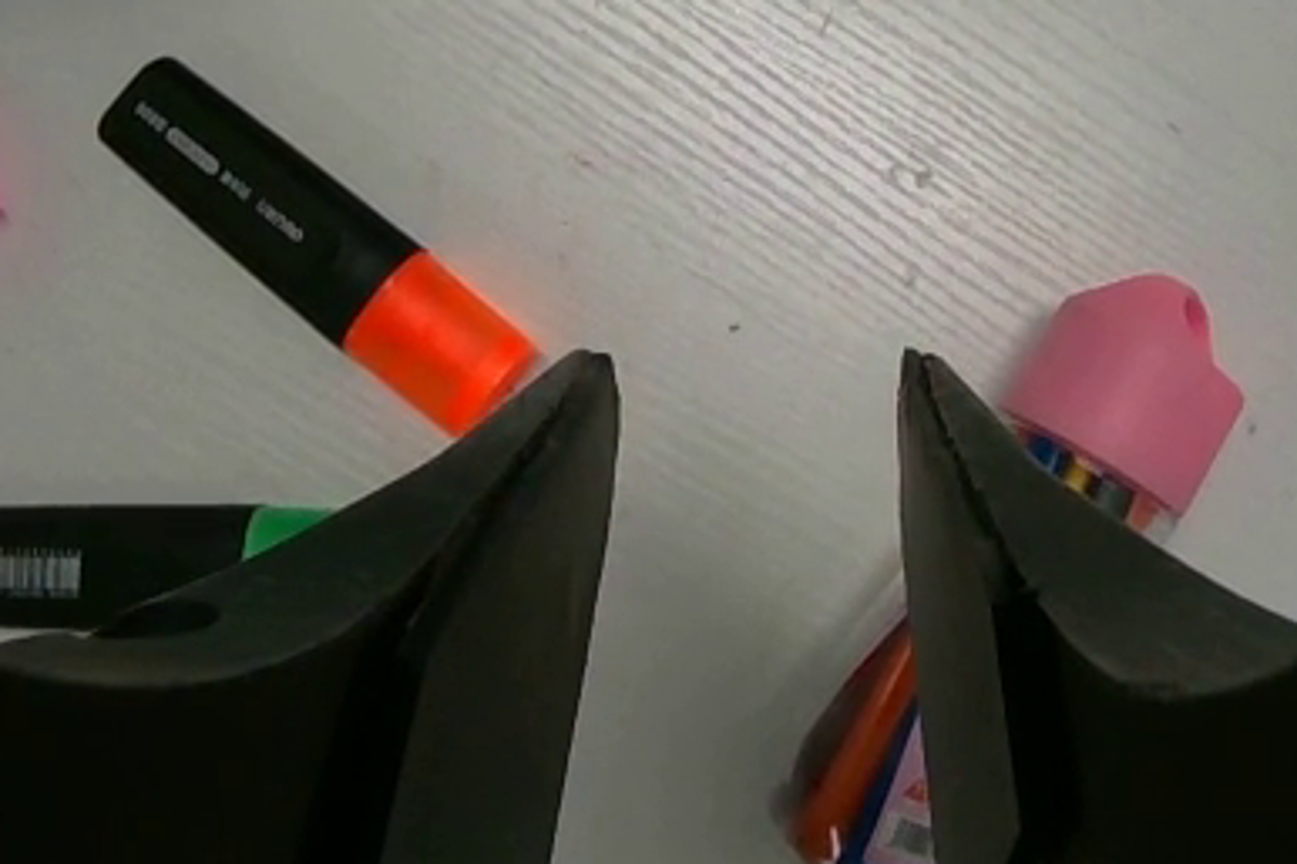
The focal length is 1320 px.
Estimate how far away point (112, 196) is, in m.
0.29
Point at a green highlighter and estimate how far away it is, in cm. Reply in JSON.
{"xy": [105, 559], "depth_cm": 27.0}
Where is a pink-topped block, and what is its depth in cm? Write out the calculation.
Pixel: (1113, 391)
Opposite edges: (1049, 321), (1231, 429)
Size in the image = √((1231 − 1049)² + (429 − 321)²) = 212 px
Real size ≈ 4.1 cm
Depth = focal length × real size / size in the image = 1320 × 4.1 / 212 = 25.5 cm
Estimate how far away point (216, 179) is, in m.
0.28
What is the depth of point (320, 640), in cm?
6.9
